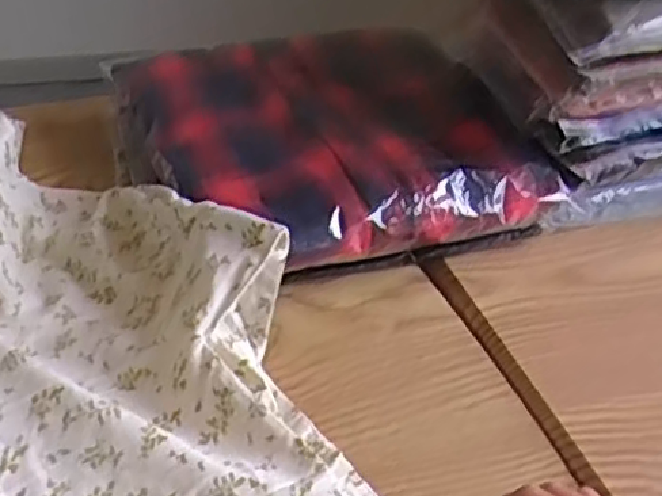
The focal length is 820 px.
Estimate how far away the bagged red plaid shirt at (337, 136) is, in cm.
60.7
